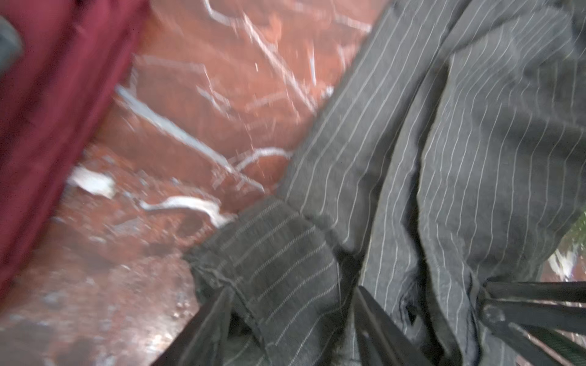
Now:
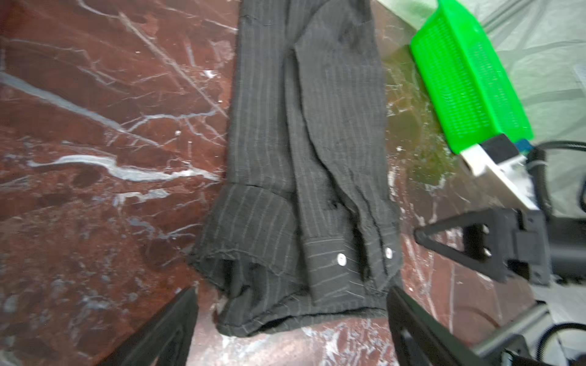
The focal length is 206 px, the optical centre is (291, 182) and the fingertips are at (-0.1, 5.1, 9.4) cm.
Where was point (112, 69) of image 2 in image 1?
[229, 91]
